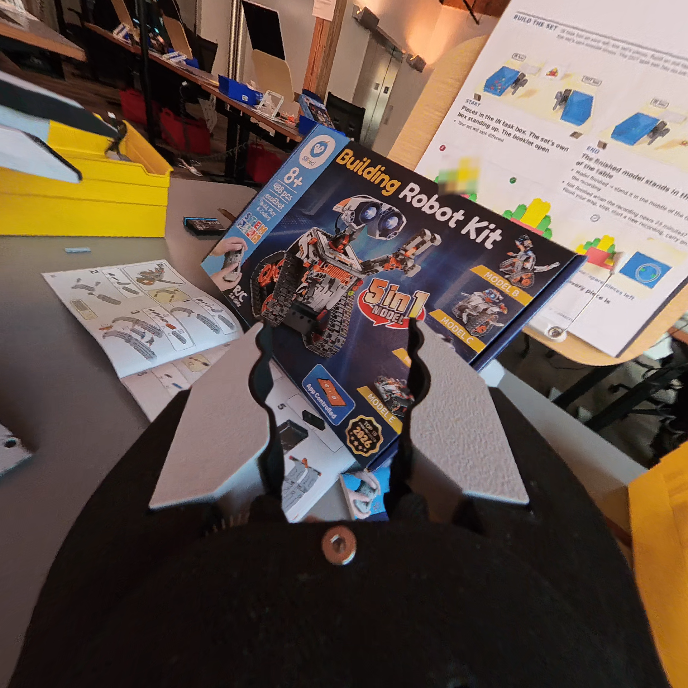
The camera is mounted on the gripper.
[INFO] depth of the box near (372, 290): 25.7 cm.
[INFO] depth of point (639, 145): 26.2 cm.
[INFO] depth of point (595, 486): 34.7 cm.
